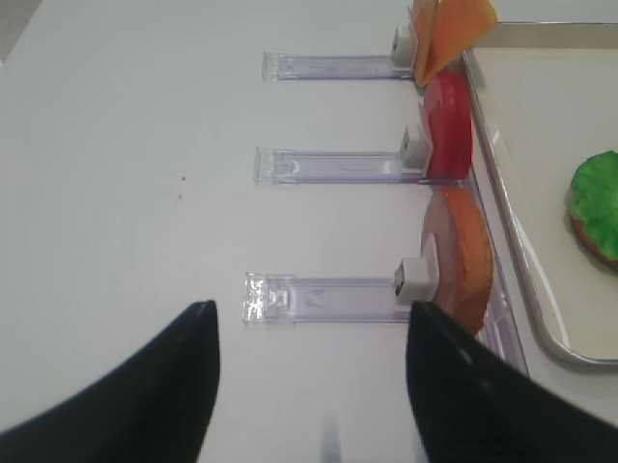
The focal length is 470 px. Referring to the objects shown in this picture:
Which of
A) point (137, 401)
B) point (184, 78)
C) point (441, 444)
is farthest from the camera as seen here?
point (184, 78)

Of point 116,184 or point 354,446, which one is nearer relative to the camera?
point 354,446

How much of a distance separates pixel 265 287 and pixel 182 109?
0.725 feet

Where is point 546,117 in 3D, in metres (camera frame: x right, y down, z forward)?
(0.216, -0.085, 0.437)

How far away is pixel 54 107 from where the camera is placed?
48.3 centimetres

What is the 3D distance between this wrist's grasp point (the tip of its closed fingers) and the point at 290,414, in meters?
0.207

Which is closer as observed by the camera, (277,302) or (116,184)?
(277,302)

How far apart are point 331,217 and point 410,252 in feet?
0.229

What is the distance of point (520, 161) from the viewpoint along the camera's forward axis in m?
0.407

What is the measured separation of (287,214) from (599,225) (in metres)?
0.229

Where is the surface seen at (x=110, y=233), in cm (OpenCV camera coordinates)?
(-16.4, 2.0, 39.2)

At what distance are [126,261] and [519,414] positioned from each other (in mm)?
351

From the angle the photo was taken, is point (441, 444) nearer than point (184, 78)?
Yes

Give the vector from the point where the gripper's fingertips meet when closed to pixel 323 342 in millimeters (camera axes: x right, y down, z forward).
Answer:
(9, 64, 206)

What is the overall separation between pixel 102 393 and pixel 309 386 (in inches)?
9.92

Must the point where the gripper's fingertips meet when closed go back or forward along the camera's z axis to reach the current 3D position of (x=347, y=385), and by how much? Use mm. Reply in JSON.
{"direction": "forward", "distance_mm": 187}

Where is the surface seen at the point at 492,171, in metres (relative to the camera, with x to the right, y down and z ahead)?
(0.151, -0.032, 0.392)

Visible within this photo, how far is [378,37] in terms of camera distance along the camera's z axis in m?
0.538

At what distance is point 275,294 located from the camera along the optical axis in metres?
0.350

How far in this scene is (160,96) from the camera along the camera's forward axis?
48.8 centimetres

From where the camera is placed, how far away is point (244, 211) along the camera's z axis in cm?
39.7

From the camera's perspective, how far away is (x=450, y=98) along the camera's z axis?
13.43 inches

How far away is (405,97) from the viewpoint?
47.4cm

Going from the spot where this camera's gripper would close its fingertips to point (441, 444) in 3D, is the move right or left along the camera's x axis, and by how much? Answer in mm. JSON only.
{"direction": "right", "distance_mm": 25}

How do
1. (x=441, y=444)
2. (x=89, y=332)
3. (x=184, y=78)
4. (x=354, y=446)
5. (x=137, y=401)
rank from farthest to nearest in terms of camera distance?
(x=184, y=78), (x=89, y=332), (x=354, y=446), (x=441, y=444), (x=137, y=401)

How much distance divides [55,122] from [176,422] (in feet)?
1.520

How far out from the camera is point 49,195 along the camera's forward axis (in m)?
0.419
